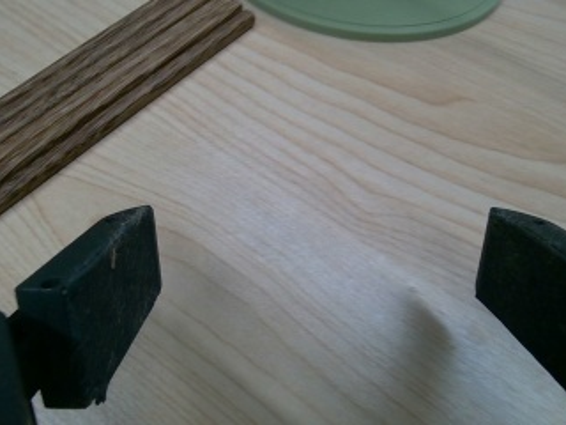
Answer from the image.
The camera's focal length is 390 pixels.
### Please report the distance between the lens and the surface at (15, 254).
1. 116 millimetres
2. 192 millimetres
1

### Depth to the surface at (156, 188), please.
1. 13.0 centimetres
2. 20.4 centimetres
1

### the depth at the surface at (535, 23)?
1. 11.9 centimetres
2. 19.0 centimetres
2

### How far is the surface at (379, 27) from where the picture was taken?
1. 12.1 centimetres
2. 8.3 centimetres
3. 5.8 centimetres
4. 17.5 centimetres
4

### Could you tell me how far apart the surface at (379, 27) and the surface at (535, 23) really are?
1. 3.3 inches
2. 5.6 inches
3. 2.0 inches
1

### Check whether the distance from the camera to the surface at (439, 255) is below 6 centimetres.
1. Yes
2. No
2

